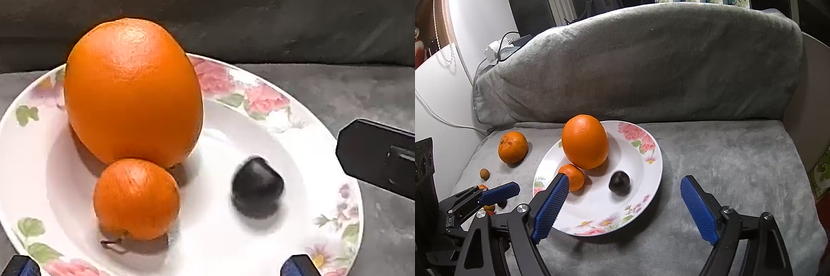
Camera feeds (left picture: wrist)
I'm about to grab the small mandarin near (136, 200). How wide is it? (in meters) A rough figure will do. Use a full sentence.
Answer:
Side to side, the width of the small mandarin near (136, 200) is about 0.04 m.
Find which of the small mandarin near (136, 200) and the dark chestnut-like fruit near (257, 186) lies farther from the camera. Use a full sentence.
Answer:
Of the small mandarin near (136, 200) and the dark chestnut-like fruit near (257, 186), the one sitting further away is the dark chestnut-like fruit.
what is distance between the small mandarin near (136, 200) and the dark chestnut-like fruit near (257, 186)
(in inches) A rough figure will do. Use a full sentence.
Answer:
In the real scene, the small mandarin near (136, 200) and the dark chestnut-like fruit near (257, 186) are separated by 3 in, point to point.
